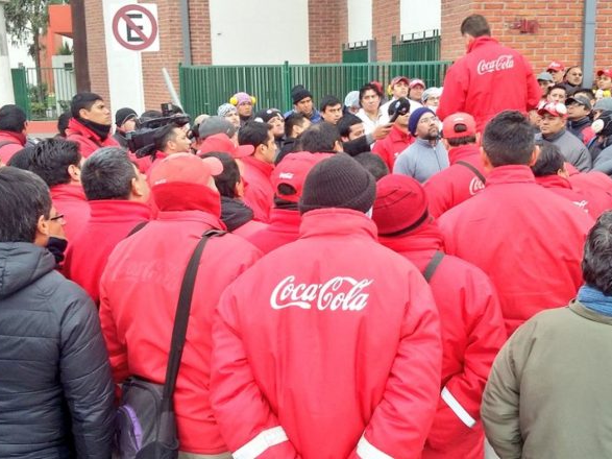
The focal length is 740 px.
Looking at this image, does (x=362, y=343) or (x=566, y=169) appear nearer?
(x=362, y=343)

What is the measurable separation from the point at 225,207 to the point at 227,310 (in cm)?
139

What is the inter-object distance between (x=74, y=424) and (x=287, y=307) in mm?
1055

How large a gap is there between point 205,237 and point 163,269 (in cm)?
20

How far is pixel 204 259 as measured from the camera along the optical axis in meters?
2.85

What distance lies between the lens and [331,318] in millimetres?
2362

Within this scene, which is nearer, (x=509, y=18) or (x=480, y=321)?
(x=480, y=321)

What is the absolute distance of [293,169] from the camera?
3.29 meters

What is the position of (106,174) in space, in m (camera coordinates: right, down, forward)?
(-0.91, -0.25, 3.47)

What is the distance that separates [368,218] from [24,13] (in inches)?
1287

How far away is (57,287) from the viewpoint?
281cm

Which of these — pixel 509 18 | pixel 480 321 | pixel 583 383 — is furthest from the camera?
pixel 509 18

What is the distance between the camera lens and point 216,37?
15931 mm

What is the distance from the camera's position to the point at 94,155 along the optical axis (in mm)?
3577

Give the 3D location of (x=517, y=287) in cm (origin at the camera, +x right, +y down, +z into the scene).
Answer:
(90, 25, 314)

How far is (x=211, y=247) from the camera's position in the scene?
288 centimetres

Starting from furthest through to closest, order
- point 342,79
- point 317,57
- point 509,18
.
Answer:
point 317,57 > point 342,79 > point 509,18

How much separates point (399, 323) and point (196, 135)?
5727 mm

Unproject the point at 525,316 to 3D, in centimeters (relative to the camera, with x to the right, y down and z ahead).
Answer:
(95, 37, 317)

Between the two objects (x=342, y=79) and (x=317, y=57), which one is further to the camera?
(x=317, y=57)

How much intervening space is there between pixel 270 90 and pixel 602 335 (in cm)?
1171

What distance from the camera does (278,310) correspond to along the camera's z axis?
2411 mm

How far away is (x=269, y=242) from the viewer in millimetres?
3186
